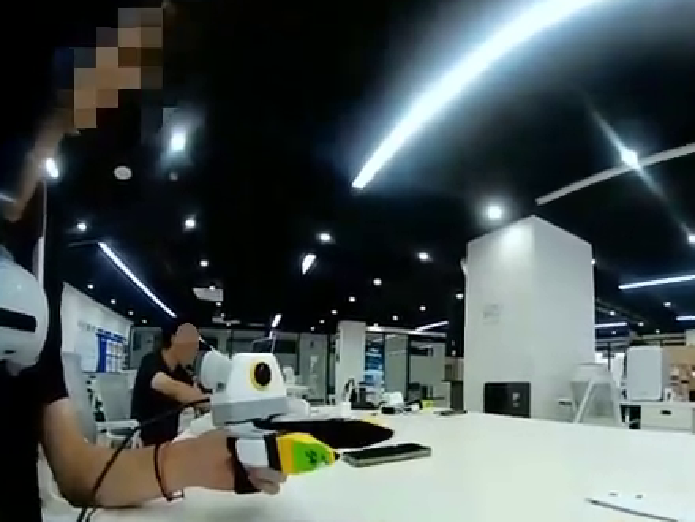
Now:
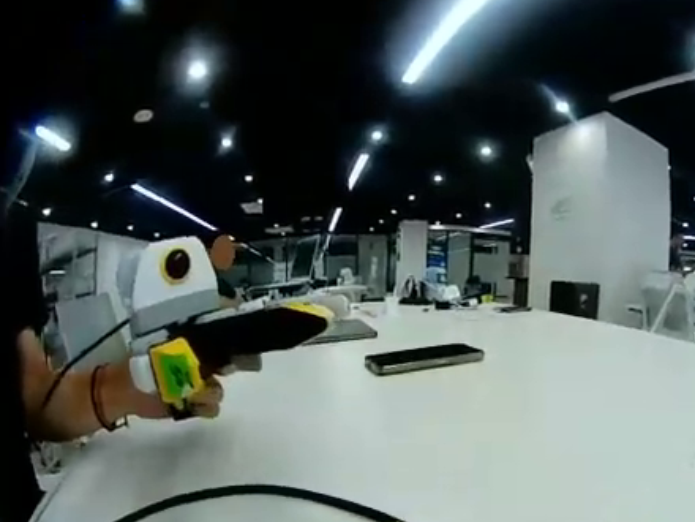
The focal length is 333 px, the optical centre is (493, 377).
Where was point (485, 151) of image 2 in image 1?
[423, 255]
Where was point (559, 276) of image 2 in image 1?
[492, 377]
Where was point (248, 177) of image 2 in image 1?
[203, 262]
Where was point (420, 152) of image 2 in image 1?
[364, 254]
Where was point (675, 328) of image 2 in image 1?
[601, 414]
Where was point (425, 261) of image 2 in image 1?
[364, 364]
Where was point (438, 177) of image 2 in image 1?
[377, 281]
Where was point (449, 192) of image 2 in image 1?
[387, 295]
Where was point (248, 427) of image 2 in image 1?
[271, 498]
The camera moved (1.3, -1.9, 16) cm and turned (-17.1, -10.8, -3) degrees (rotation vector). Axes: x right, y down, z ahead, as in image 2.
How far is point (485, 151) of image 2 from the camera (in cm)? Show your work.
Match in image 1: (423, 255)
Lens distortion: too large to triangulate
Depth by eye ~ 358.7 cm
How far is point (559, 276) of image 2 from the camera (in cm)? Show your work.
Match in image 1: (492, 377)
Lens distortion: small
Without the rotation = (492, 377) rotated by (17.1, 10.8, 3) degrees = (560, 275)
Parallax in x = 560 - 559 = 1 px, too small to triangulate
Depth by eye ~ 289.9 cm
